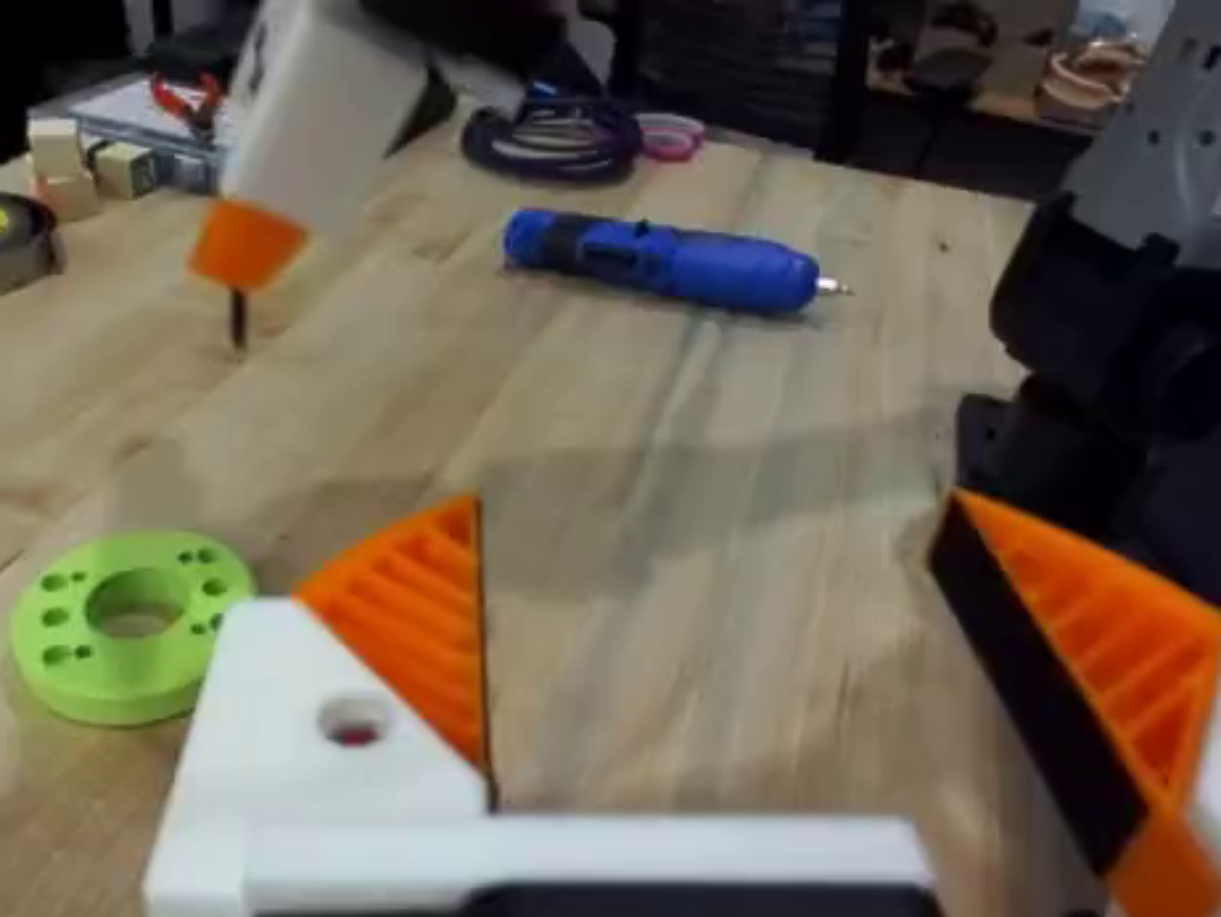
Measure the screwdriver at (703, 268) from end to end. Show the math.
True size ~ 23.9 cm
Edge pixels: (507, 240), (849, 289)
Size in pixels = sqrt((849 - 507)**2 + (289 - 240)**2) = 345 px
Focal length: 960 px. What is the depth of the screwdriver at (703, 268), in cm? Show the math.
Depth = focal length * true size / size in pixels = 960 * 23.9 / 345 = 66.5 cm
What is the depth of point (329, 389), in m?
0.522
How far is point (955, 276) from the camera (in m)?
0.705
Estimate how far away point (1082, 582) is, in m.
0.164
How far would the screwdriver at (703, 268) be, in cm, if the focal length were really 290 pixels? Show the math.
Depth = focal length * true size / size in pixels = 290 * 23.9 / 345 = 20.1 cm
